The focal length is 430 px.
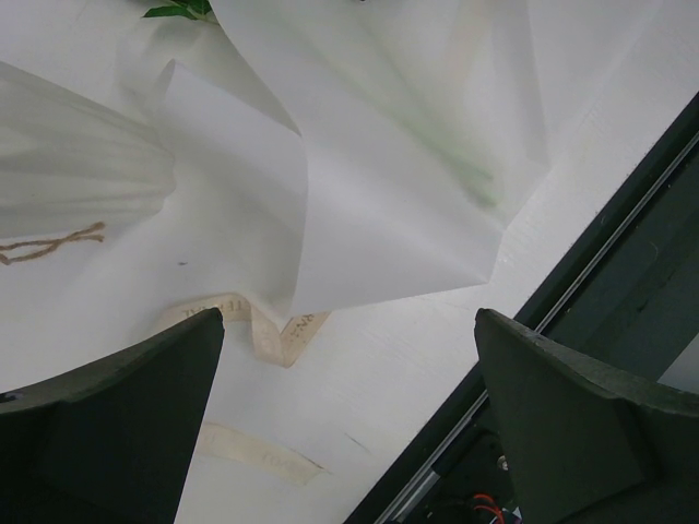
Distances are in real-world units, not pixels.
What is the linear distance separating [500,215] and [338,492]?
0.307 metres

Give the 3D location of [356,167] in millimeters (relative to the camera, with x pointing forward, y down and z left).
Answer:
(275, -65, -3)

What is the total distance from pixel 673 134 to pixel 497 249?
0.659 ft

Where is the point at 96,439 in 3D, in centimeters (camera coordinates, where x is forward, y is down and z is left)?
(7.6, 3.1, 4.6)

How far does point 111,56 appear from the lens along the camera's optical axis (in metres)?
0.328

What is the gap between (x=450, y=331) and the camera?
40.1 centimetres

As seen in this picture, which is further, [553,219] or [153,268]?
[553,219]

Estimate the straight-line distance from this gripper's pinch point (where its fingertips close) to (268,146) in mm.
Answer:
127

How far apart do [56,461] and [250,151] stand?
0.627 feet

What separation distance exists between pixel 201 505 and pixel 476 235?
1.172ft

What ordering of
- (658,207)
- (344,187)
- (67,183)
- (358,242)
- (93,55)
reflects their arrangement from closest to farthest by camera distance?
(67,183)
(344,187)
(358,242)
(93,55)
(658,207)

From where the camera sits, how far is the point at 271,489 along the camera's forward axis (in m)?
0.408

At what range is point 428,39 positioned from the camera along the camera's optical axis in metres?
0.353

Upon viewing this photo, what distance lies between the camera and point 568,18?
14.37 inches

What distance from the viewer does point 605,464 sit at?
73 mm

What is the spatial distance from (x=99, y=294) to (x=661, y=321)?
52.6 centimetres

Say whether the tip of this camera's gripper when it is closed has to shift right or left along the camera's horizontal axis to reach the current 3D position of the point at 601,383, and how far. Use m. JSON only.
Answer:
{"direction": "right", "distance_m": 0.049}

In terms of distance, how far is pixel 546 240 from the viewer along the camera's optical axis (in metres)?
0.397

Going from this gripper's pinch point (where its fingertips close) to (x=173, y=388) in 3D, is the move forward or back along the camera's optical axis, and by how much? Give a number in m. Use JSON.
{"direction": "back", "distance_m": 0.041}

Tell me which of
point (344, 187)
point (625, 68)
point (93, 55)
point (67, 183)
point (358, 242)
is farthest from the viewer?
point (625, 68)

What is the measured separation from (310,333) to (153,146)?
7.75 inches

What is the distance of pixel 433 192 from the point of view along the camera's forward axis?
341 mm

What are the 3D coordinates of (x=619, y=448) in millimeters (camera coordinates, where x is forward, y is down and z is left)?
(68, 29, -43)

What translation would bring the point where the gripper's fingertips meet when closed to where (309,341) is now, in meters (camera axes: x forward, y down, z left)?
(0.237, 0.048, 0.037)

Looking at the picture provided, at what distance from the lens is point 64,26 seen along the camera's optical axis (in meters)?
0.321

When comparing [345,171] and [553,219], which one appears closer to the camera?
[345,171]

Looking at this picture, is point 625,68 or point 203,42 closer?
point 203,42
